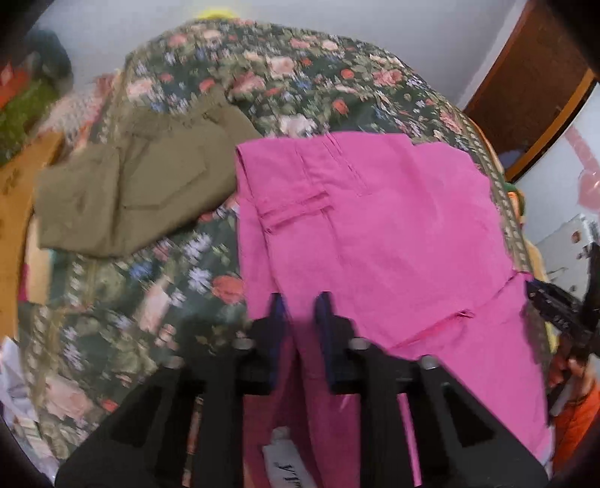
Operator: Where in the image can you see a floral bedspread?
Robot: (x=124, y=300)
